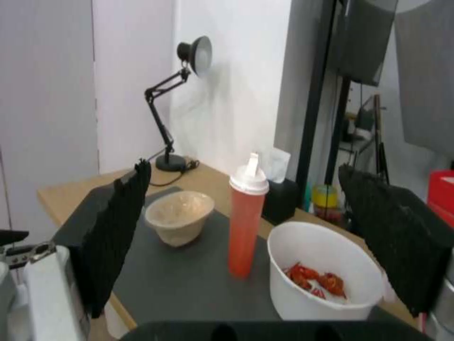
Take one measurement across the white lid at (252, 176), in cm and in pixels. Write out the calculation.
Real size ≈ 7.6 cm
Edge pixels: (240, 166), (267, 190)
Apparent size = √((267 - 240)² + (190 - 166)²) = 36 px
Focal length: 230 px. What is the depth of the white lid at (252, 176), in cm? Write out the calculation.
Depth = focal length · real size / apparent size = 230 · 7.6 / 36 = 48.6 cm
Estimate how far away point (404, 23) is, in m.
1.544
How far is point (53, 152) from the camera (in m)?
1.149
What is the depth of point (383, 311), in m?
0.521
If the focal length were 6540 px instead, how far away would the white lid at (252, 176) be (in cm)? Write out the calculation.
Depth = focal length · real size / apparent size = 6540 · 7.6 / 36 = 1380.7 cm
